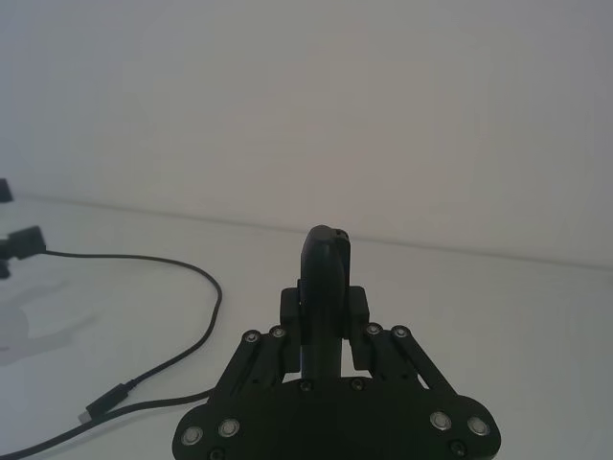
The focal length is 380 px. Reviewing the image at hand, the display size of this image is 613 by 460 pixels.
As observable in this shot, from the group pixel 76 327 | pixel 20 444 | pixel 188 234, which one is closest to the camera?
pixel 20 444

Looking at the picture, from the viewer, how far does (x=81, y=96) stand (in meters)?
0.547

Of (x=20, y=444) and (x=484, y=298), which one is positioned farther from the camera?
(x=484, y=298)

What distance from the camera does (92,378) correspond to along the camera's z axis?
11.64 inches

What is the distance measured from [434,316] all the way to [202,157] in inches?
15.43

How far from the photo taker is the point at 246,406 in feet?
0.338

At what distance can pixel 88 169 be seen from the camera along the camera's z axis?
0.607 meters

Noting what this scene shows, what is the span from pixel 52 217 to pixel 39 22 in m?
0.268

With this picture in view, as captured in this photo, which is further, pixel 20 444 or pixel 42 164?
pixel 42 164

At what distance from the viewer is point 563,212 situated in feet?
1.577

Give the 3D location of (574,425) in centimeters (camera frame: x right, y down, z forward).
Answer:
(19.7, 14.4, 27.6)

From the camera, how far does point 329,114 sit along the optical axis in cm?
48.8

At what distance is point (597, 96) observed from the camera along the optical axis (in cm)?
41.3

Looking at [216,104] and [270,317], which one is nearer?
[270,317]

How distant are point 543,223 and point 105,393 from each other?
0.527 metres

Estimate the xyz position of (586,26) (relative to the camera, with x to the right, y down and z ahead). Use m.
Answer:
(0.290, -0.213, 0.390)

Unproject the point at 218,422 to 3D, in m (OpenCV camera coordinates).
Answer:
(-0.023, 0.050, 0.098)

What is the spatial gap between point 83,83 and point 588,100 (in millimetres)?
652

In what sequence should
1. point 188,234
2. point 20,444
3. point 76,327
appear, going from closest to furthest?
point 20,444, point 76,327, point 188,234

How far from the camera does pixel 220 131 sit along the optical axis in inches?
21.02

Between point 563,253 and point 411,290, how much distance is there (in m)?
0.251

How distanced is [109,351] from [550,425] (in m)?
0.353

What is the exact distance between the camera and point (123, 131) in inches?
22.22
